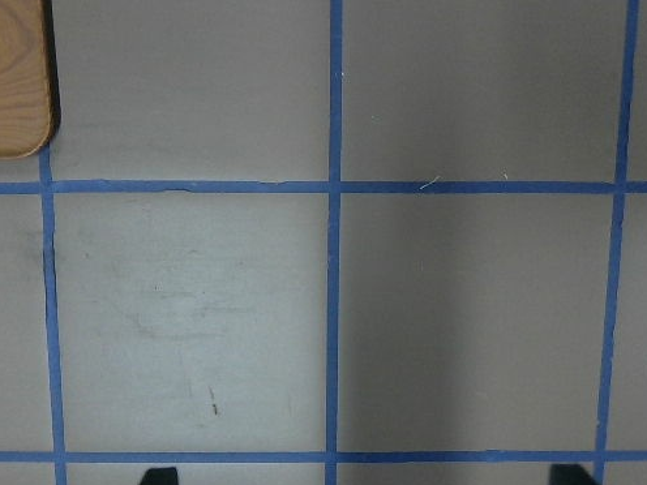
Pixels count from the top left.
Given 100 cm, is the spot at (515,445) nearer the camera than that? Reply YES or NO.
YES
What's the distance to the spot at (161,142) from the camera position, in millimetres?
It's roughly 502 mm from the lens.
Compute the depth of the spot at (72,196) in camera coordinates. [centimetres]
It's 50.4 cm away.
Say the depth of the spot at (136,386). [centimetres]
Around 52.2 cm.
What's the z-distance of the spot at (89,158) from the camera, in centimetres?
About 50.1 cm from the camera.
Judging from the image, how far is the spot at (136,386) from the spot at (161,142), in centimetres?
Just about 21.2 cm.
